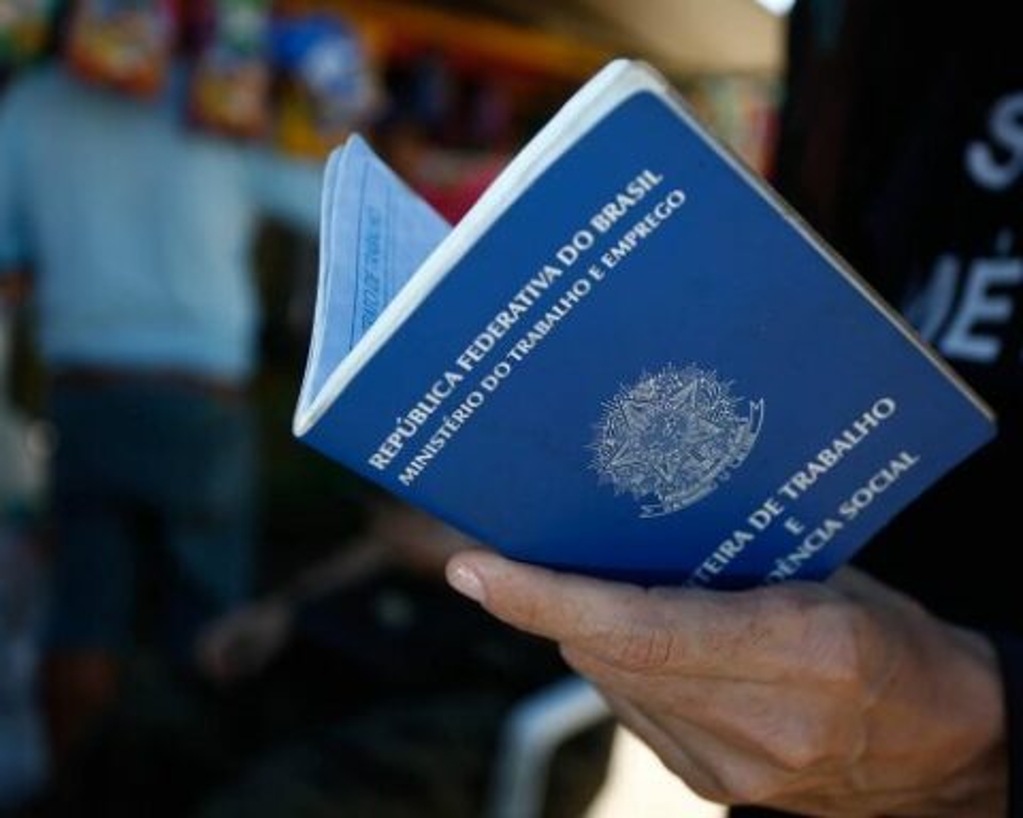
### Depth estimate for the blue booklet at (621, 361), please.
34.6 centimetres.

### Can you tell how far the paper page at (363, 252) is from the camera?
36.7 centimetres.

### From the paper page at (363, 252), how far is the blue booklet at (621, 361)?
5.9 centimetres.

